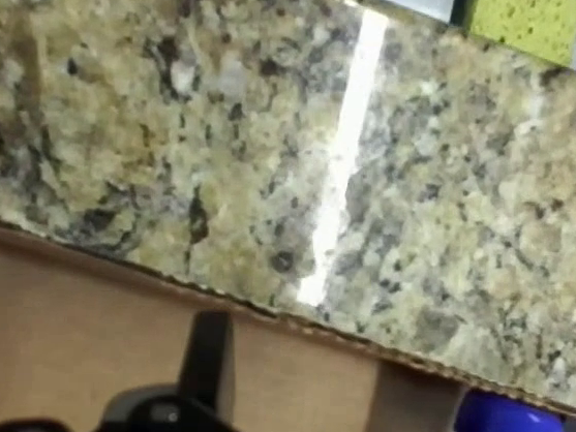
Query: Estimate how far from the lens the point at 557,414 is. [centimeters] Just the number.
Result: 22.3
Query: Give me the range from the camera to the granite strip at 68,100. [centimeters] Just the number.
Result: 20.7
Query: Estimate the depth separation of the point at 574,229 relative to the point at 280,404. [centimeters] Just the number.
Result: 4.2
Query: Is the point at 108,219 further away from the camera than the point at 573,360? True or false?
Result: False.
Query: Is the point at 50,167 nearer to the point the photo was taken from than the point at 561,95? True or false?
Result: True.
Query: Distance between the granite strip at 68,100 and the point at 108,219 please
[centimeters] Just the number.
Result: 3.3
